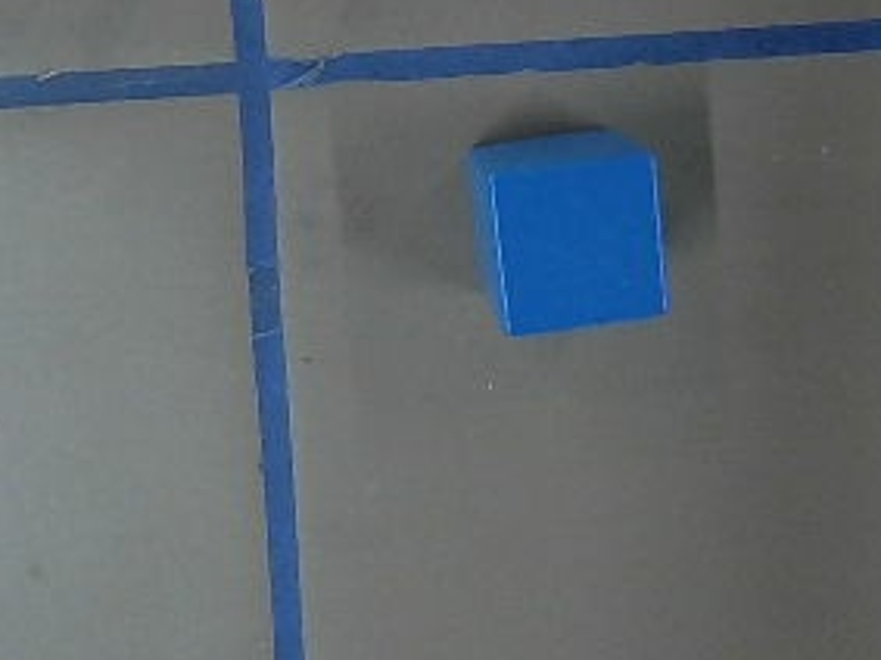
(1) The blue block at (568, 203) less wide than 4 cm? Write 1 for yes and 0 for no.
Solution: 0
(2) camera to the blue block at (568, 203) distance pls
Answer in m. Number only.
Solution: 0.413
